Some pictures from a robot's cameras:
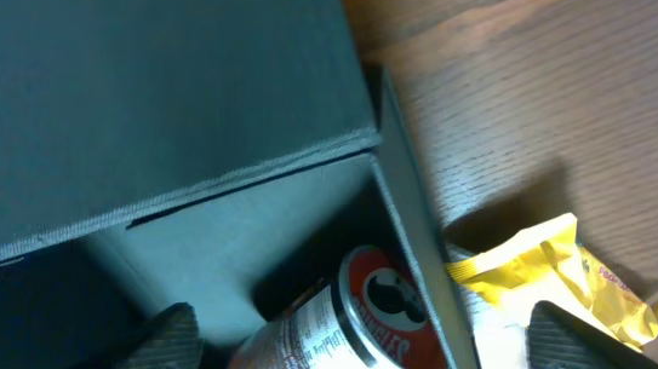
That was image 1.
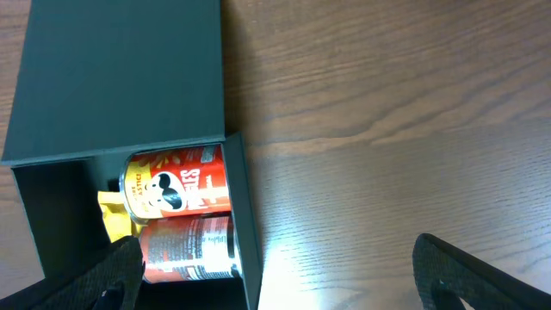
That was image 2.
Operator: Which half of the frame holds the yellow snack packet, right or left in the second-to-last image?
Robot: right
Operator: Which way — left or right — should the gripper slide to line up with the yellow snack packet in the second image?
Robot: left
